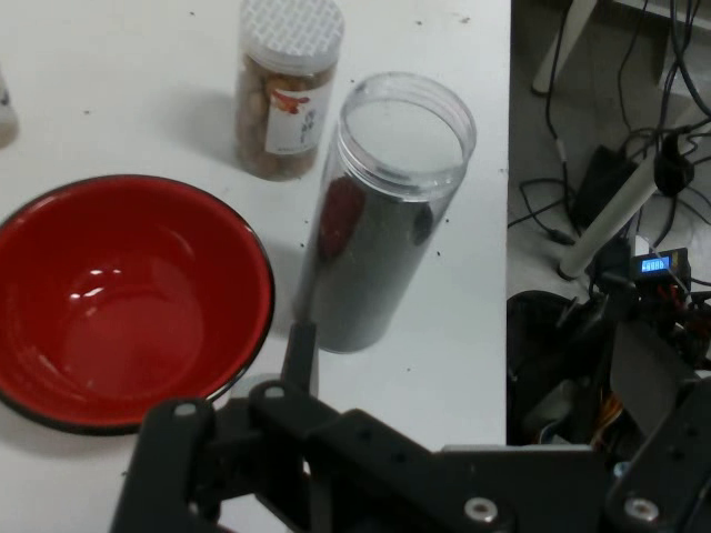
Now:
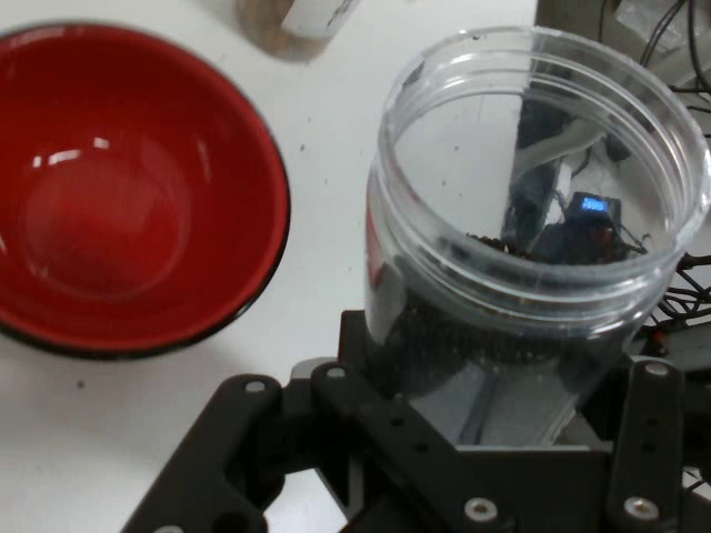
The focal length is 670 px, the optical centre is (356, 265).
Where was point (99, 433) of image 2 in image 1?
hidden
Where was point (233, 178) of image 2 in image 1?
[231, 275]
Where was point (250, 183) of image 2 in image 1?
[243, 276]
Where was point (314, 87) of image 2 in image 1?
[308, 195]
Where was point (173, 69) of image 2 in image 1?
[168, 200]
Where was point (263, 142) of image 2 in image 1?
[246, 239]
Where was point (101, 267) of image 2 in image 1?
[136, 372]
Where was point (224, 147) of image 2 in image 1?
[220, 252]
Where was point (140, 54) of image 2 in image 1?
[140, 194]
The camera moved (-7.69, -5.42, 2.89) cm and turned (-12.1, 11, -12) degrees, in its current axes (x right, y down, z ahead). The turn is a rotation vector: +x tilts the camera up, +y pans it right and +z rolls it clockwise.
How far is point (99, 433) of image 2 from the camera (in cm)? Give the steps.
Match in image 1: hidden, so can't triangulate
Depth ~ 31.6 cm
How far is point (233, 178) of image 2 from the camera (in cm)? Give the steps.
Match in image 1: (231, 275)
Lens distortion: small
With the camera's turn undone = (231, 275) rotated by (12.1, -11, 12) degrees = (103, 86)
Parallax in x = 103 - 233 = -130 px
Pixels from centre = 103 - 356 = -253 px
Depth = (focal length * move right - pixels from centre * move ahead) / parallax = (670 * (-7.69) - (-253) * 2.89) / (-130) = (-5152.3 - (-731.17)) / (-130) = -4421.13 / (-130) = 34.0 cm
